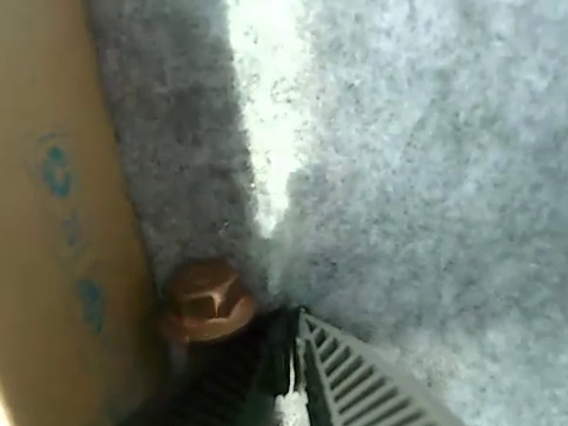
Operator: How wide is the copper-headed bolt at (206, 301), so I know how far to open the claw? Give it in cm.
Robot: For the copper-headed bolt at (206, 301), the width is 1.8 cm.
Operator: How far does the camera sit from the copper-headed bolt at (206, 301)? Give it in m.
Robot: The distance from the camera to the copper-headed bolt at (206, 301) is 0.100 m.
